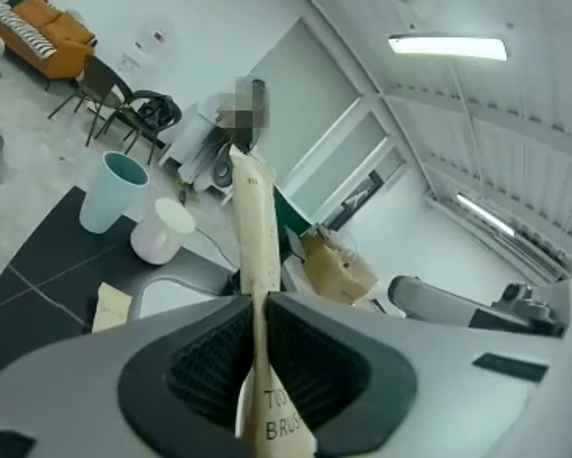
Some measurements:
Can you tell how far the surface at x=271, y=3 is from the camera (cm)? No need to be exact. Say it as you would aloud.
one hundred ninety-three centimetres
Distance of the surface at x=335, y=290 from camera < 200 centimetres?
nope
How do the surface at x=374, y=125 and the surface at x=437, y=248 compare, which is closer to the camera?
the surface at x=374, y=125
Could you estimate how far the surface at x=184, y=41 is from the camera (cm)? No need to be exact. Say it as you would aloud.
one hundred eighty-six centimetres
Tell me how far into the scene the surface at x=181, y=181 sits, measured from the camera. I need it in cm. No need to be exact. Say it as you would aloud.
two hundred thirty-one centimetres
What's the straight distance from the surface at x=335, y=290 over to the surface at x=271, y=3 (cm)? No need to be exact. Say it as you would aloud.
three hundred sixty-six centimetres
